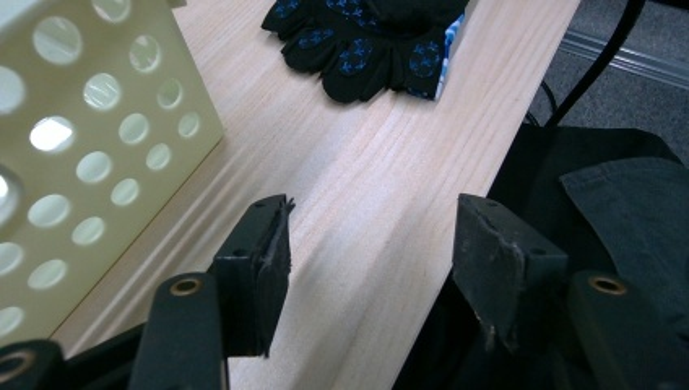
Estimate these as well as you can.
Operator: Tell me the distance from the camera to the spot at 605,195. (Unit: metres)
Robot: 0.22 metres
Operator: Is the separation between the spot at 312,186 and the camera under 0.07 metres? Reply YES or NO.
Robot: NO
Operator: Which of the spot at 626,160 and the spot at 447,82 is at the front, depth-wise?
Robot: The spot at 447,82
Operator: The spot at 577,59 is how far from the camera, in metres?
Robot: 0.95 metres
